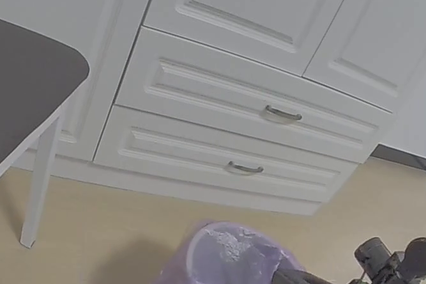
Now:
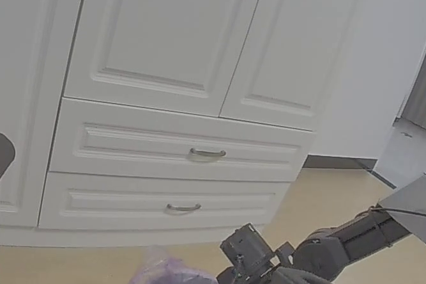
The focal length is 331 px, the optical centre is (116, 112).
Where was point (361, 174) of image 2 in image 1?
[421, 175]
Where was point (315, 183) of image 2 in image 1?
[376, 174]
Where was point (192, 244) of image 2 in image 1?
[246, 208]
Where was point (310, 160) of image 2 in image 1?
[379, 148]
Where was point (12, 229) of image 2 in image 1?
[66, 160]
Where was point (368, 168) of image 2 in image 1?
out of view
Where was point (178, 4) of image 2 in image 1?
out of view
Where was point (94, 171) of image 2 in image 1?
[162, 113]
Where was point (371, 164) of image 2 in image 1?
out of view
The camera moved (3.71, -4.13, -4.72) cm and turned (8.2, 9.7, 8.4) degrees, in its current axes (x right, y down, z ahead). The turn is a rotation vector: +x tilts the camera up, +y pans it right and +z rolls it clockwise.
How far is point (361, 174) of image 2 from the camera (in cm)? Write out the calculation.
Match in image 1: (421, 175)
Lens distortion: too large to triangulate
Depth ≈ 201.2 cm
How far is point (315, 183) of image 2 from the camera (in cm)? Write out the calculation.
Match in image 1: (376, 174)
Lens distortion: too large to triangulate
Depth ≈ 168.6 cm
